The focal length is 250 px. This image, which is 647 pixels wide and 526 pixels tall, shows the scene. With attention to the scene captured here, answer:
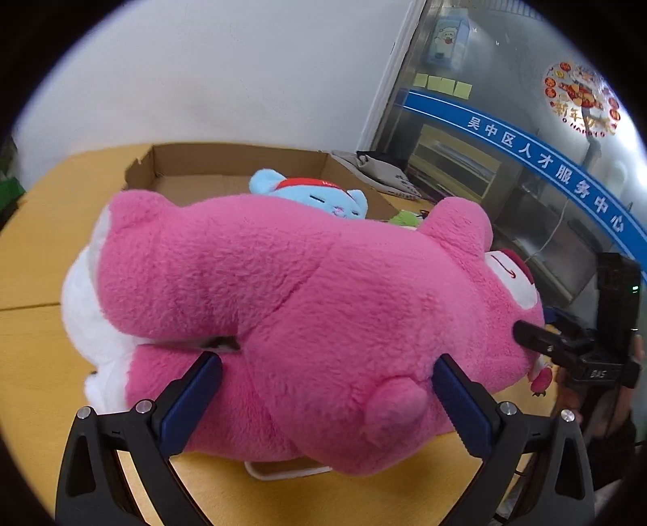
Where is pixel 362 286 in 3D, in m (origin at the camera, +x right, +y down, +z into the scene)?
(0.014, 0.003, 0.094)

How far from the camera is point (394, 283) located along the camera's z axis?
0.095 metres

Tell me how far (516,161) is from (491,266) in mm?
751

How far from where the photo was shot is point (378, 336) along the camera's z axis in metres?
0.090

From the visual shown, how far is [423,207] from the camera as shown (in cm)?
80.1

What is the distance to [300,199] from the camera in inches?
8.59

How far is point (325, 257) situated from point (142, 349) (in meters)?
0.105

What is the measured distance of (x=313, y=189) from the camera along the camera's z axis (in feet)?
0.741

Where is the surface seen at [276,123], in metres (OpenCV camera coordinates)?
(-0.192, -0.623, 0.841)

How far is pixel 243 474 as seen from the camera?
14.6 centimetres

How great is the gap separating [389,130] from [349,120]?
8.37 inches

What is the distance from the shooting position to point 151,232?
3.53 inches

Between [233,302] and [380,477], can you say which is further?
[380,477]

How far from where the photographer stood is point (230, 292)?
3.80 inches

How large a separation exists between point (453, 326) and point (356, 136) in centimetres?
115.6

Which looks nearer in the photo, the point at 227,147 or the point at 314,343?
the point at 314,343

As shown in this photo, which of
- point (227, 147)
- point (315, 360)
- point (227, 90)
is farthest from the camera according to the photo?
point (227, 90)

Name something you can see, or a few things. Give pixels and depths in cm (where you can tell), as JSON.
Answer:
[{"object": "white tray", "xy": [291, 473], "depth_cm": 15.5}, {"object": "big pink plush bear", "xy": [307, 307], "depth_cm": 9.5}, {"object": "yellow table", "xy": [36, 251]}, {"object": "blue plush cat", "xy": [311, 194], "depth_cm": 22.1}, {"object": "cardboard box", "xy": [227, 166], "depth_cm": 49.6}]
